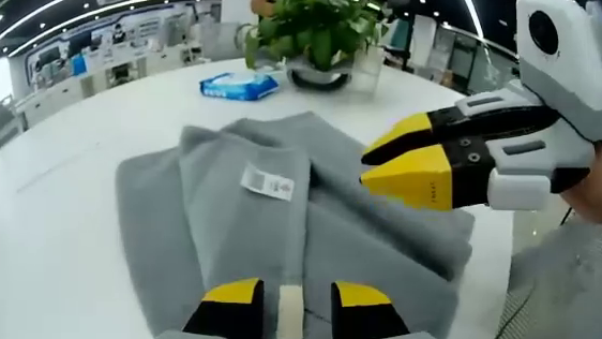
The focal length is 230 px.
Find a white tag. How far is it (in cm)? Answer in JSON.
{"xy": [258, 181], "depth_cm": 20.8}
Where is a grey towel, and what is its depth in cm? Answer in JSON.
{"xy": [199, 233], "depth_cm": 16.6}
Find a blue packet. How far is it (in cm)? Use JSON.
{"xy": [249, 85], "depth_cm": 43.9}
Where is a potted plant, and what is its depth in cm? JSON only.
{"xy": [316, 31], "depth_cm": 40.9}
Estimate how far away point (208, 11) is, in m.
3.933
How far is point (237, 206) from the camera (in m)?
0.185
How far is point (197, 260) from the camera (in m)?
0.164
